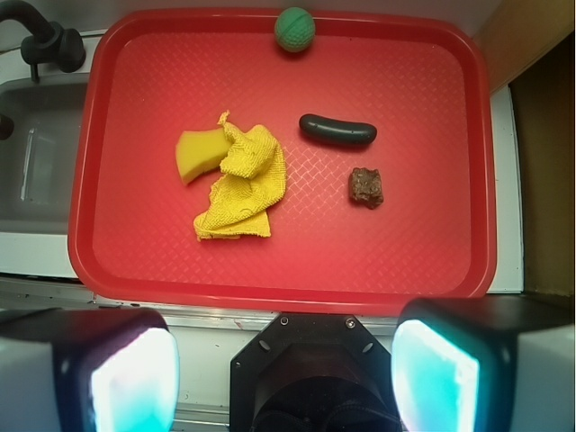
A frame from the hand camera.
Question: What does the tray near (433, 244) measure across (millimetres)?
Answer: 258

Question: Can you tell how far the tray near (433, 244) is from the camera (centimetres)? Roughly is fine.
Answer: 28

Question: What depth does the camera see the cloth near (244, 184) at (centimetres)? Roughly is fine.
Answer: 26

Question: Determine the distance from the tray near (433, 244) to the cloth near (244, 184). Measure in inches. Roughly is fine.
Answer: 8

